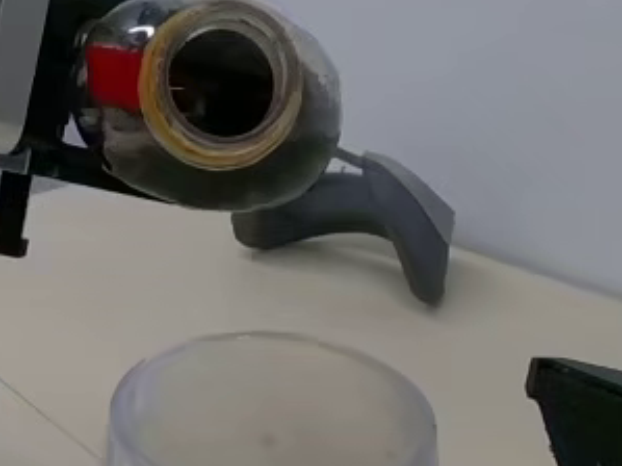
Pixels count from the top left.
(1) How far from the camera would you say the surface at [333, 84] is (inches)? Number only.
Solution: 6.9
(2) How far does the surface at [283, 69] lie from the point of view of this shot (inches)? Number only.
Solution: 6.1
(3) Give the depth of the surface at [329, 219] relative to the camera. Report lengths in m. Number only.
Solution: 0.643
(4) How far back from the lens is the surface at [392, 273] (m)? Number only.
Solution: 0.637
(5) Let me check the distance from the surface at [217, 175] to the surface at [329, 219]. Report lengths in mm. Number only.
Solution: 480
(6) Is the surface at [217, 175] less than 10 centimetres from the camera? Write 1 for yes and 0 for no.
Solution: 0
